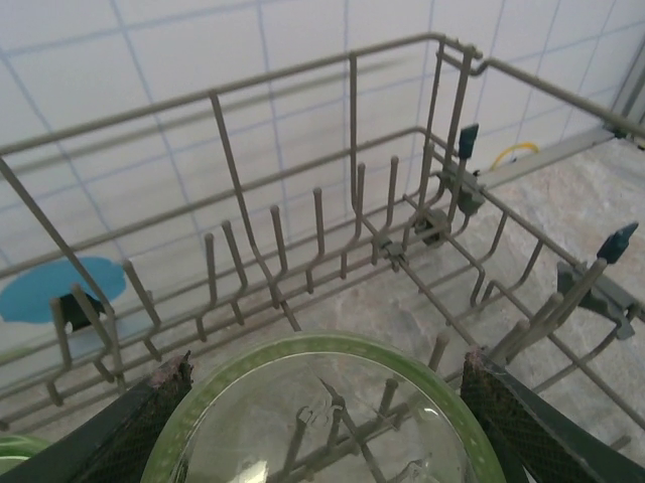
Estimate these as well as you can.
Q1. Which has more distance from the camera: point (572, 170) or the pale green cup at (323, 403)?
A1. point (572, 170)

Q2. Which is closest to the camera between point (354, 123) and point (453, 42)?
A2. point (453, 42)

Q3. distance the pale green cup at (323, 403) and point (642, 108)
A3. 56.3 cm

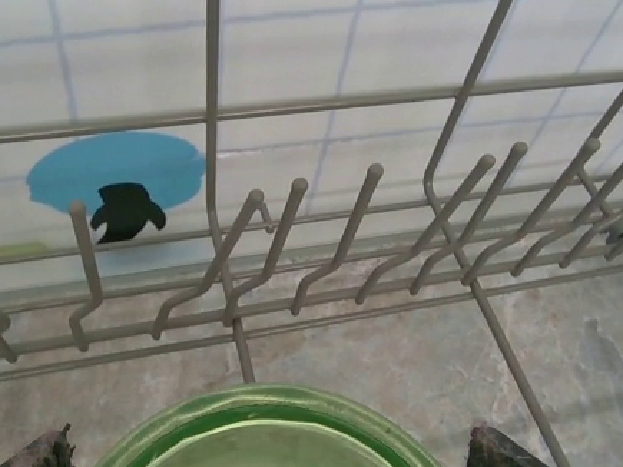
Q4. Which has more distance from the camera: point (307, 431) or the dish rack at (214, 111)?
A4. the dish rack at (214, 111)

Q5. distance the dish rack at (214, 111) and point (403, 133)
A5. 10.9 cm

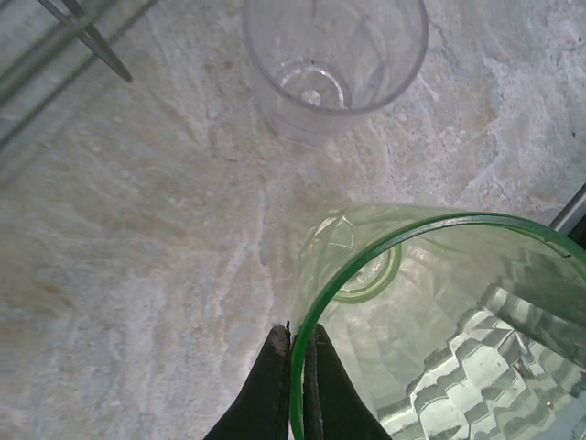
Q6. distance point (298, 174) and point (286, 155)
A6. 1.6 cm

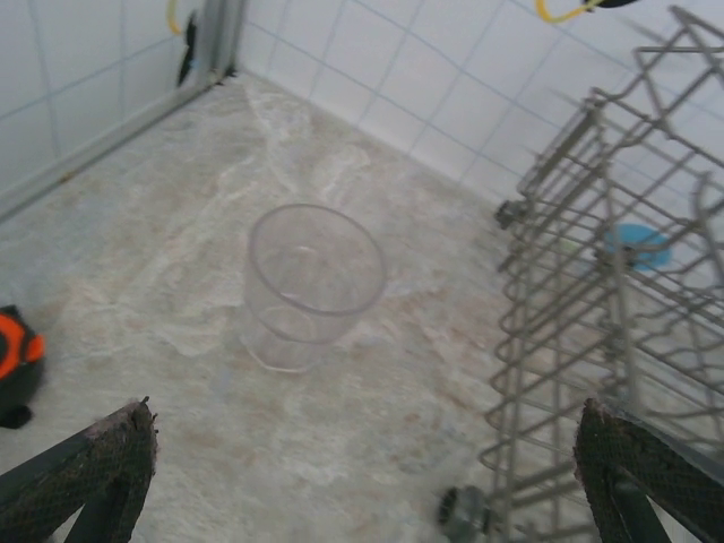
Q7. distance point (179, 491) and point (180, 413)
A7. 4.3 cm

